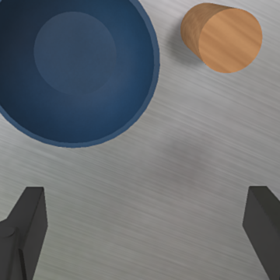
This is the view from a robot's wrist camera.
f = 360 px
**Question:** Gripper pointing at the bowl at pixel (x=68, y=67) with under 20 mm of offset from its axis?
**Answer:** No

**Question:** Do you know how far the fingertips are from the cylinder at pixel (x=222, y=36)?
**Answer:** Approximately 8.2 cm

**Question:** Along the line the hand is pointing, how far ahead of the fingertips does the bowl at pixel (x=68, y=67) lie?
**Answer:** Approximately 9.9 cm

